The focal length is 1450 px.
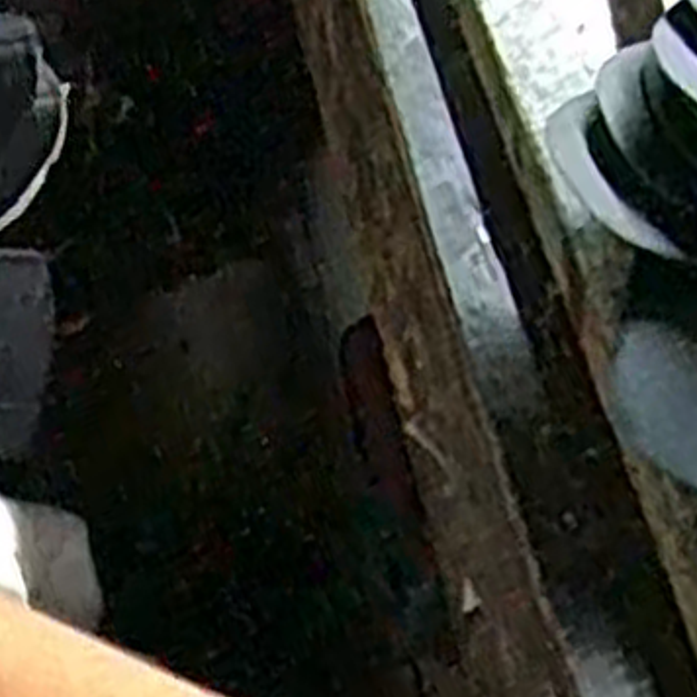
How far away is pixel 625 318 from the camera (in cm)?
37.0

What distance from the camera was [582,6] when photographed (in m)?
0.47

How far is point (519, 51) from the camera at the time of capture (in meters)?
0.46

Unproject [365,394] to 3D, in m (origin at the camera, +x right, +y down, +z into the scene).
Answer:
(0.006, 0.018, 0.586)

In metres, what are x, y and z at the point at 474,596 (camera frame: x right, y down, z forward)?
(0.036, 0.071, 0.432)

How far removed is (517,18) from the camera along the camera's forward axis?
46.5cm

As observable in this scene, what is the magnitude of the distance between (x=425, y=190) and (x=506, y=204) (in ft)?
0.08

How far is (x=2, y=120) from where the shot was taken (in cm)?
56.7

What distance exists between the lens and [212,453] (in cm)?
59.2

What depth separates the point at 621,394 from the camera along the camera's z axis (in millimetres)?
360

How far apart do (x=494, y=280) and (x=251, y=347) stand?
0.612 ft

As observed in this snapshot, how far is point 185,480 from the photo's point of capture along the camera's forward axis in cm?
59.2

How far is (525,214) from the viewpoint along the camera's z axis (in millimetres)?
435

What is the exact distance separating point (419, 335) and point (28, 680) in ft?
0.75

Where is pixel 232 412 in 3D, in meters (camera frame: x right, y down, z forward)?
(-0.047, 0.025, 0.588)

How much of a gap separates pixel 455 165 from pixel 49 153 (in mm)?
217
